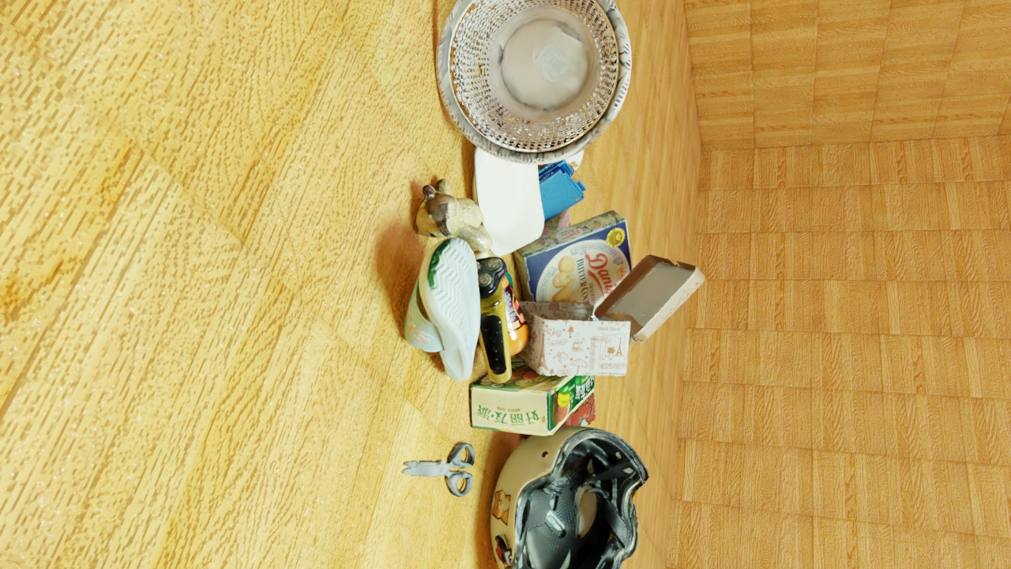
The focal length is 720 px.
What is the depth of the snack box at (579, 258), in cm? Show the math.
Edges: (513, 258), (631, 258)
Real span: about 18.7 cm
Apparent span = 631 - 513 = 118 px
Depth = focal length * real span / apparent span = 720 * 18.7 / 118 = 114.1 cm
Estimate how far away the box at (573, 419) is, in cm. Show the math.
Edges: (521, 439), (594, 397)
Real span: about 14.1 cm
Apparent span = sqrt((594 - 521)^2 + (439 - 397)^2) = 84 px
Depth = focal length * real span / apparent span = 720 * 14.1 / 84 = 120.9 cm
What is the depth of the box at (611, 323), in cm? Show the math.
Edges: (520, 353), (699, 286)
Real span: about 27.5 cm
Apparent span = sqrt((699 - 520)^2 + (353 - 286)^2) = 191 px
Depth = focal length * real span / apparent span = 720 * 27.5 / 191 = 103.7 cm
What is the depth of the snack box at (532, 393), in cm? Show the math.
Edges: (469, 390), (594, 407)
Real span: about 18.3 cm
Apparent span = sqrt((594 - 469)^2 + (407 - 390)^2) = 126 px
Depth = focal length * real span / apparent span = 720 * 18.3 / 126 = 104.6 cm
